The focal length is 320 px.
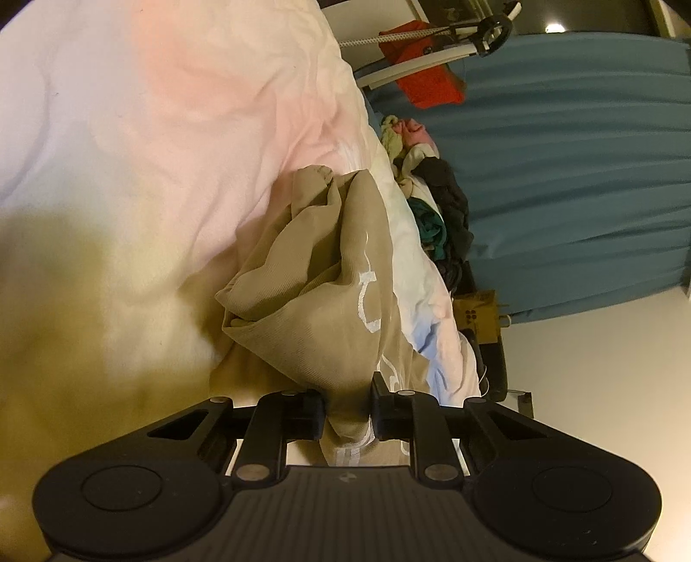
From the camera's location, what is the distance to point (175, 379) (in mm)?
116

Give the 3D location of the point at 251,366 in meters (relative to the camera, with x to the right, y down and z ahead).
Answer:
(-0.046, 0.032, 0.145)

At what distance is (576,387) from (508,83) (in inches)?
63.90

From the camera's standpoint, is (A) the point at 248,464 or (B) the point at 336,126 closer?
(A) the point at 248,464

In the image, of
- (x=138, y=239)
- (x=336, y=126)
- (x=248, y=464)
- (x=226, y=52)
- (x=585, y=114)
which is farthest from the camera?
(x=585, y=114)

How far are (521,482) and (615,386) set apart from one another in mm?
1996

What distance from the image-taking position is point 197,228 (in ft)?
0.445

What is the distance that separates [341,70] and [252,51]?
19.2 cm

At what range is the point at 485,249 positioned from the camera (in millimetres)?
1576

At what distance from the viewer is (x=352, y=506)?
0.165ft

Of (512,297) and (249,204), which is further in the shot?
(512,297)

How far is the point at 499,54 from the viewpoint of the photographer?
93.6 cm

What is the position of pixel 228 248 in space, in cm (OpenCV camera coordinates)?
(-6.3, -2.7, 15.8)

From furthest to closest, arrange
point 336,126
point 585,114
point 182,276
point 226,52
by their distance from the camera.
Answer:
point 585,114
point 336,126
point 226,52
point 182,276

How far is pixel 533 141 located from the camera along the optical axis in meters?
1.198

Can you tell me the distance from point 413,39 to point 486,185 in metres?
0.873

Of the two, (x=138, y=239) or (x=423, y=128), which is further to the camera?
(x=423, y=128)

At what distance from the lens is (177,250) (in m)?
0.124

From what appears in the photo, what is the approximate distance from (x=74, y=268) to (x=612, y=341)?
2.264 m

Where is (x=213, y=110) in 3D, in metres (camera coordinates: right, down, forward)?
(-0.078, -0.109, 0.149)

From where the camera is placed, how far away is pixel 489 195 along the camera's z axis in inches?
57.00

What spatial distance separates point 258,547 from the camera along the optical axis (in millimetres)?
39

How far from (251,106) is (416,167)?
40.31 inches
